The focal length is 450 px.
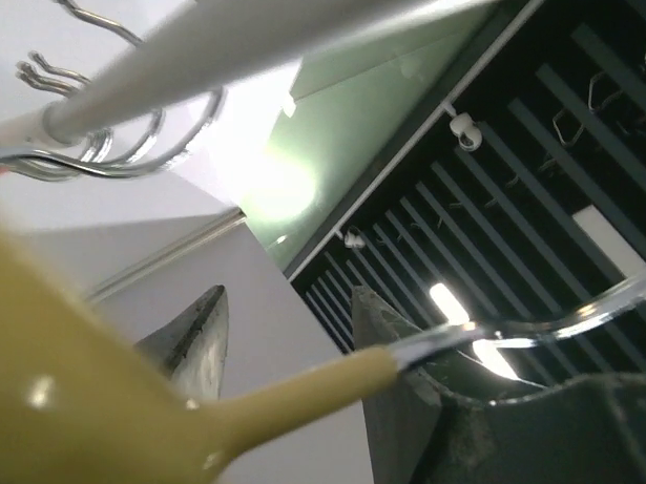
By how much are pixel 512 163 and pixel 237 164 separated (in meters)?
1.27

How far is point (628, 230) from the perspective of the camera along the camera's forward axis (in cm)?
155.3

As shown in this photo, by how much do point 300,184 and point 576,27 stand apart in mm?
1006

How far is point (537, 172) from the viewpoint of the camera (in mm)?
1712

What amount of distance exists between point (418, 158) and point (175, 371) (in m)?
2.04

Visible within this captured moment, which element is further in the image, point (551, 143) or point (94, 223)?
point (551, 143)

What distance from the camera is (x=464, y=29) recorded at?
4.764 feet

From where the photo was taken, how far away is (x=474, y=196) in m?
1.99

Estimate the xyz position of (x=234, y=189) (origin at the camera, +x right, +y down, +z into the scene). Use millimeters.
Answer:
(-192, -113, 966)

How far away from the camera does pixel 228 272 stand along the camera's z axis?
1.02 m

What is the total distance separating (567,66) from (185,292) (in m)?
1.37

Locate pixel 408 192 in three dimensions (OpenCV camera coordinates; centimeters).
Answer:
(42.0, -24.6, 228.2)

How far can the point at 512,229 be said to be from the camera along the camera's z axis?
1.91 meters

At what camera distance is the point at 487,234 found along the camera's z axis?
2.01 m

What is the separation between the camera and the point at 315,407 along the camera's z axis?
0.09 meters

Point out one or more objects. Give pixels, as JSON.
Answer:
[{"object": "rail", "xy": [268, 28]}, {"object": "yellow hanger", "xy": [309, 391]}]

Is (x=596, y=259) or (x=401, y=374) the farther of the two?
(x=596, y=259)

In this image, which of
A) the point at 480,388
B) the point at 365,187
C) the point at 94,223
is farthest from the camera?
the point at 365,187
